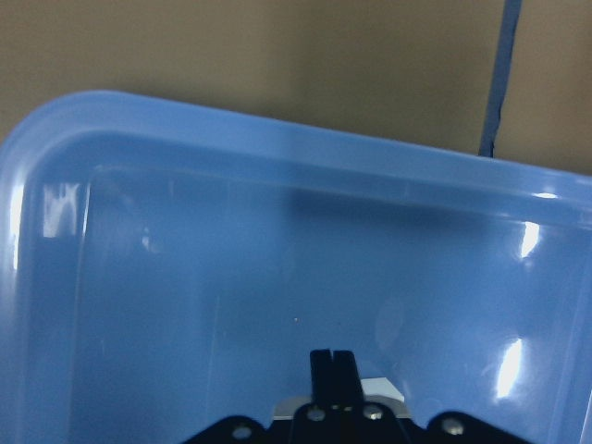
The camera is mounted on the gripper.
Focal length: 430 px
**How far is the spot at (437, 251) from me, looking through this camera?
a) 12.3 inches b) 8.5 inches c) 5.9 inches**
b

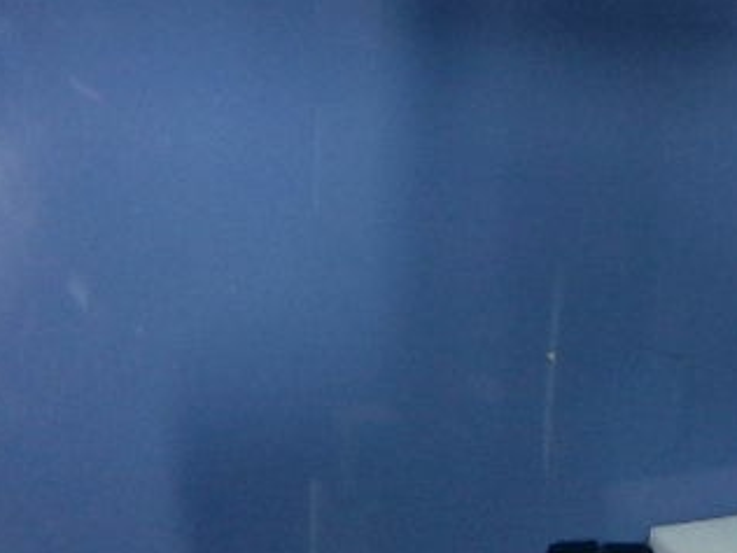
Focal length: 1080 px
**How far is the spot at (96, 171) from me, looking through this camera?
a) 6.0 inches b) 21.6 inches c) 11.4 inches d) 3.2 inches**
a

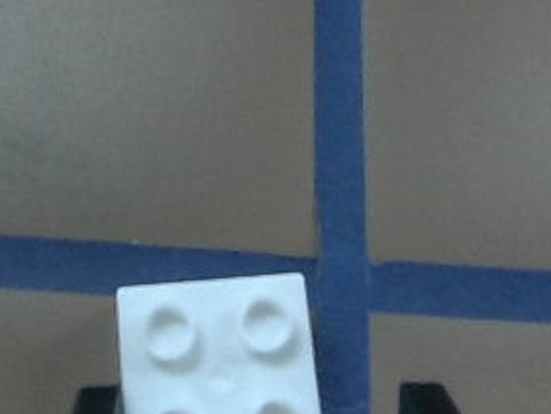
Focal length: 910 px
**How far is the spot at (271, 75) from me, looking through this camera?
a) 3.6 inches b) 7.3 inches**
b

